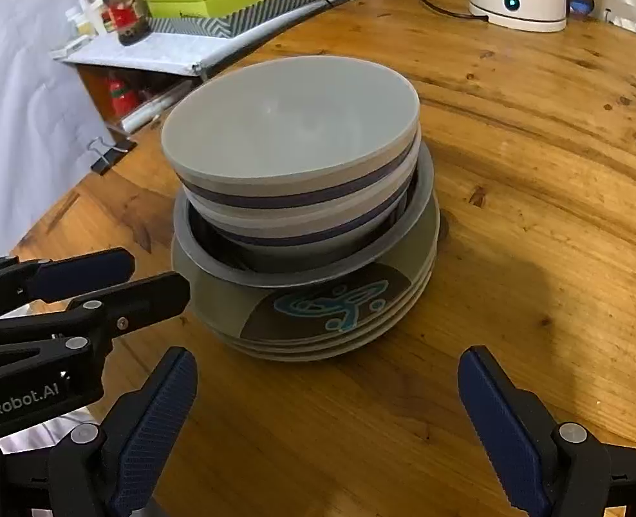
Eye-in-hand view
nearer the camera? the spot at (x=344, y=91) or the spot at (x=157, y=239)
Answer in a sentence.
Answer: The spot at (x=344, y=91) is closest.
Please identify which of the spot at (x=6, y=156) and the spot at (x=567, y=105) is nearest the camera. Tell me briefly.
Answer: Closer: the spot at (x=567, y=105)
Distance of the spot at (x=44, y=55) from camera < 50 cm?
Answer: No
